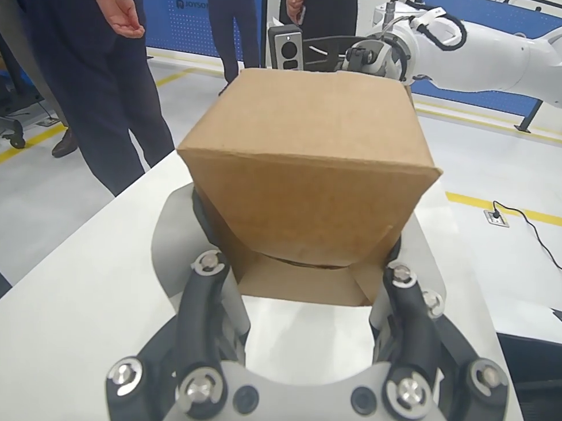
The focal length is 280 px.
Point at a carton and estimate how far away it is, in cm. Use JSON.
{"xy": [307, 173], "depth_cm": 7.5}
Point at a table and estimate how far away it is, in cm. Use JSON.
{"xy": [60, 335], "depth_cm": 26.6}
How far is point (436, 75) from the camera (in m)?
0.353
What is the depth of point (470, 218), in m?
1.582
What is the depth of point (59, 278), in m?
0.314
